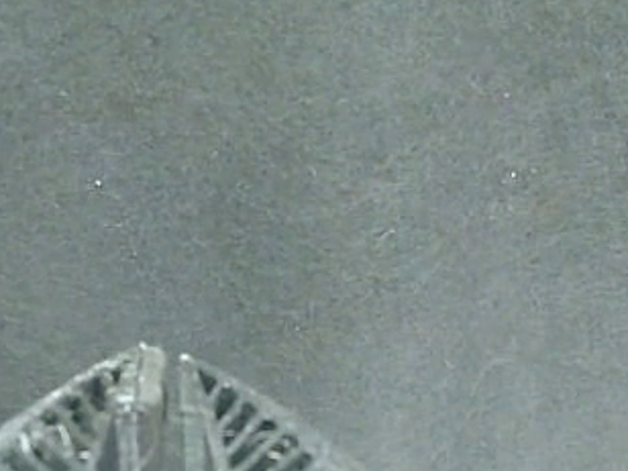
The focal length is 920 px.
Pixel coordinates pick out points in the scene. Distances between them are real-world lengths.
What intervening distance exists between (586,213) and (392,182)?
0.050m

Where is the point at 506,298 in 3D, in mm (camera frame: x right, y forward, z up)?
(50, 251, -17)

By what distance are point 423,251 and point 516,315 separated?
29mm

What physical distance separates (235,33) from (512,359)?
112 mm

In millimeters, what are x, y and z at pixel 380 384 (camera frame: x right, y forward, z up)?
(17, 248, -39)

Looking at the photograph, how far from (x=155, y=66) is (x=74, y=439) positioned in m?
0.148

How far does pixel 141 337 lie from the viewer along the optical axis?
24.2 cm

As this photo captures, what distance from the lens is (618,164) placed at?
0.252 metres

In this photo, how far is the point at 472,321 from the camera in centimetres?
25.0

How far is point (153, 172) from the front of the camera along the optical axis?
0.791ft

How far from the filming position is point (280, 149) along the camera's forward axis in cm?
24.4

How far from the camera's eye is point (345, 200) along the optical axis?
0.806ft

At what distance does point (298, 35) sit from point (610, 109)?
0.083m

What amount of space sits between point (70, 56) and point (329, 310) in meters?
0.096

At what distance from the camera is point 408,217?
248 mm

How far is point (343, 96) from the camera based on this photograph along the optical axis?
0.803 ft

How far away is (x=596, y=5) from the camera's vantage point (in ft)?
0.822

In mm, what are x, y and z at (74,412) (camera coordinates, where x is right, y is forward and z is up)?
(-30, 114, -22)
